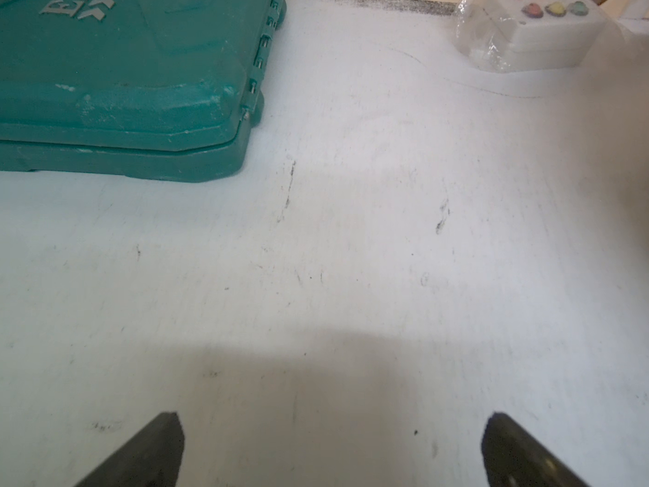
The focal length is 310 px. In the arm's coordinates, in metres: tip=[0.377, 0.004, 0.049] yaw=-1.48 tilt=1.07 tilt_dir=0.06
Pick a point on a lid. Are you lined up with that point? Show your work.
Lid: at (127, 63)
Going straight down, the gripper lands at: (328, 440)
Gap right in the image ≈ -0.105 m
Gap up in the image ≈ 0.149 m
Image right, in the arm's axes = (cos(yaw), sin(yaw)) = (cos(-1.48), sin(-1.48)) = (0.091, -0.996)
Image up, in the arm's axes = (-sin(yaw), cos(yaw)) = (0.996, 0.091)
Move = gap right * image right + gap up * image up = -0.105 * (0.091, -0.996) + 0.149 * (0.996, 0.091) = (0.139, 0.118) m
Goal = tip + move = (0.377, 0.004) + (0.139, 0.118) = (0.516, 0.122) m
Length of the move = sqrt(0.139^2 + 0.118^2) = 0.182 m
Lined up (within 0.02 m)? 0.182 >= 0.02, so no
